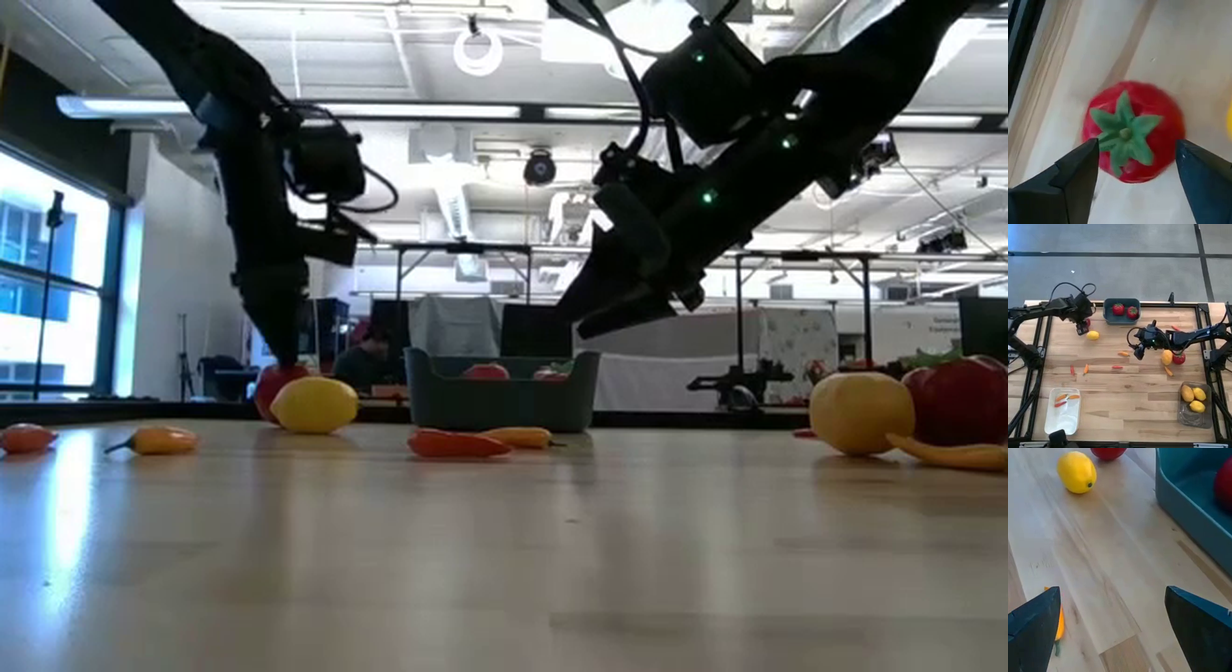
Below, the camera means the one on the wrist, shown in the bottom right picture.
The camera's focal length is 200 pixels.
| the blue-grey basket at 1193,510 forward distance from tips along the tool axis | 0.11 meters |
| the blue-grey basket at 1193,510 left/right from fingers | 0.09 meters to the right |
